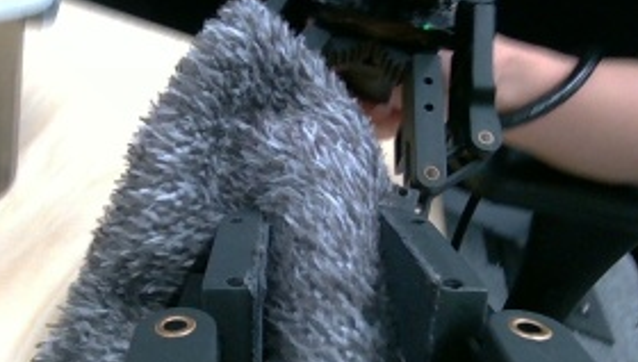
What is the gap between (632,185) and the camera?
1.461ft

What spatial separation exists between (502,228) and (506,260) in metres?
0.115

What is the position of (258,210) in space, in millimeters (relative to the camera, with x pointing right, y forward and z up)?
(-12, 97, -6)

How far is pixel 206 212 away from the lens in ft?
0.324

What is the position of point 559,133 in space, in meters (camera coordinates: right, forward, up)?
(0.178, 0.388, 0.035)

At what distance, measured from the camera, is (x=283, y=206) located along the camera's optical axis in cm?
9.3

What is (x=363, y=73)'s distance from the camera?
0.659 ft

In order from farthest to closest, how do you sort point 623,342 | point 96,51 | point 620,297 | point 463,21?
point 620,297 → point 623,342 → point 96,51 → point 463,21

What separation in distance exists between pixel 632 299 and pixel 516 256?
395 mm

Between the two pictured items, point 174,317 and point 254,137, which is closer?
point 174,317

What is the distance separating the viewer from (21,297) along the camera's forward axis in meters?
0.238

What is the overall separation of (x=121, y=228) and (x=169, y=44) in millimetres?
470

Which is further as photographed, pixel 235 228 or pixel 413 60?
pixel 413 60

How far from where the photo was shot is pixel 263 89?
0.101 meters

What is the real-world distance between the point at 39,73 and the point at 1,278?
0.226m

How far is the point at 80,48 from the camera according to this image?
0.458 metres

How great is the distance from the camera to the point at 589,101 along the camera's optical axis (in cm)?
37.8
